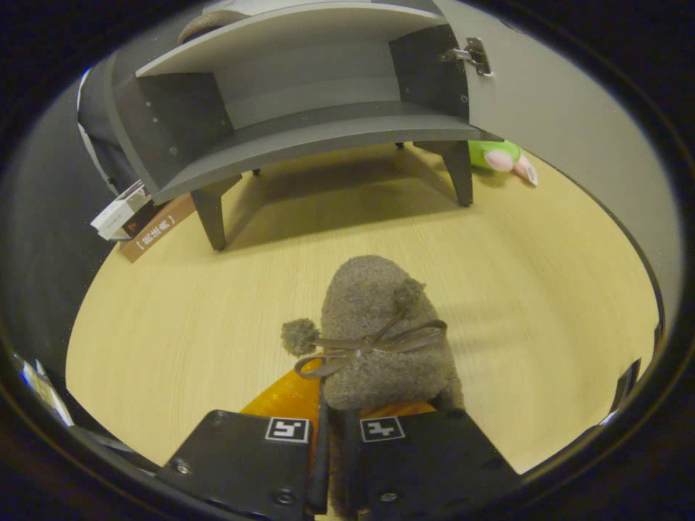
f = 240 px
> The pale wood-grain floor seen at [513, 289] is how far from the camera (centimeters)? No need to be exact. Tell me briefly.
The pale wood-grain floor seen at [513, 289] sits about 20 centimeters away.
> For this photo, is the spot at [241, 214] or the spot at [475, 291] closer to the camera? Tell me briefly.
The spot at [475, 291], by the look of it.
> What depth would a depth sensor at the camera report for the spot at [138, 341] (centimeters)? No need to be exact. Tell me briefly.
Roughly 22 centimeters.
> whats closer to the camera the spot at [526, 346] or the shoe cabinet seen at [303, 108]
Tell me briefly.
The spot at [526, 346] is closer to the camera.
